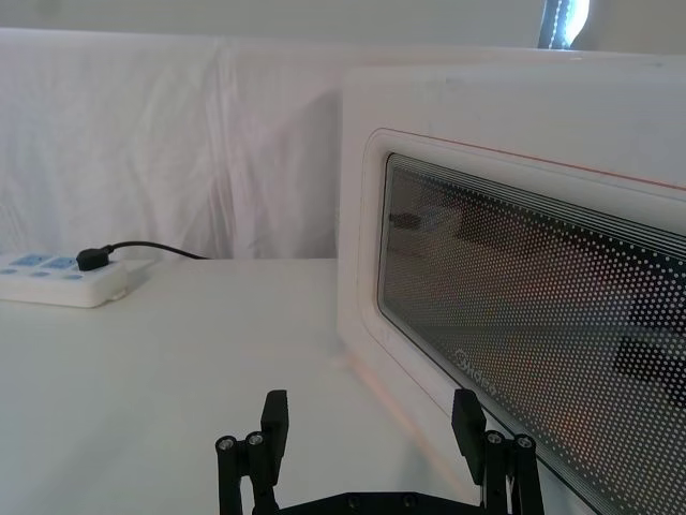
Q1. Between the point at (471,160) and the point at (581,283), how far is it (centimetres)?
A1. About 8.1 centimetres

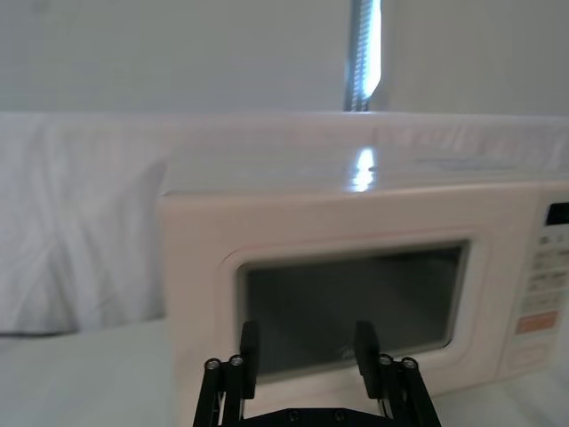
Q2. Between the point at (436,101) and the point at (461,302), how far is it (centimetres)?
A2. About 71.9 centimetres

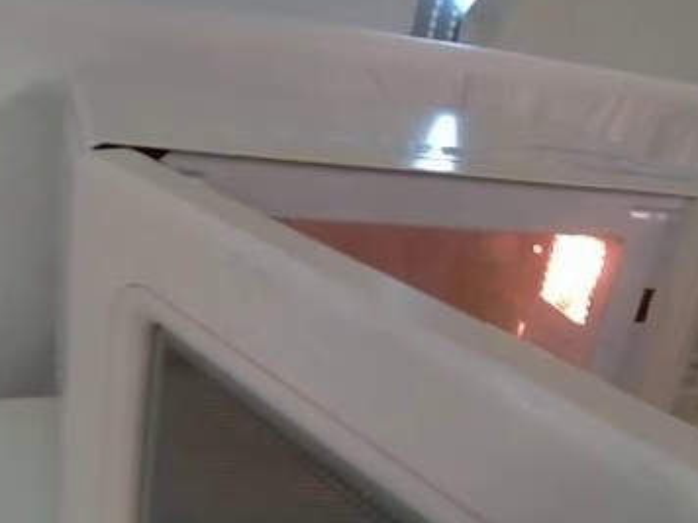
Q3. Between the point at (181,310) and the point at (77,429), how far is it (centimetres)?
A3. About 12.1 centimetres

